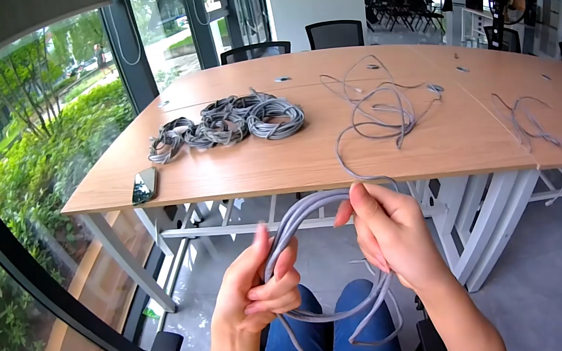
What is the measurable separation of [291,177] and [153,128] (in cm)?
92.5

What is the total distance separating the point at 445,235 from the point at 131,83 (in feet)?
5.724

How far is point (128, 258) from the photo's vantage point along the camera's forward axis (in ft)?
3.256

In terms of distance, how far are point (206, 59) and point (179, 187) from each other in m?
2.194

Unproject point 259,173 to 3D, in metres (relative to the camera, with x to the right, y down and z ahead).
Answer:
(-0.050, -0.004, 0.681)

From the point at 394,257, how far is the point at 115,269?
1.543m

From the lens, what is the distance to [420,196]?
1.389 m

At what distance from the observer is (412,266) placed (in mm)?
206

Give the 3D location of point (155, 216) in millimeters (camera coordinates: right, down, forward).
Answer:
(-555, 171, 1176)

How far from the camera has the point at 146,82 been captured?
141.2 cm

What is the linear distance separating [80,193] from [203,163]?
1.469 feet

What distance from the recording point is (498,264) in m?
0.978

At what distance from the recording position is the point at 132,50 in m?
1.273

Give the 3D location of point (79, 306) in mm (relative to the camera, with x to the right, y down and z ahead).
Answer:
(-751, 461, 785)

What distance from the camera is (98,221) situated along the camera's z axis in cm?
83.8

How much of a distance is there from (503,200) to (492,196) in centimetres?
4.8

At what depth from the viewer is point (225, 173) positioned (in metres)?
0.714

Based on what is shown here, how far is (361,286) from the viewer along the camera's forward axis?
62.5 centimetres
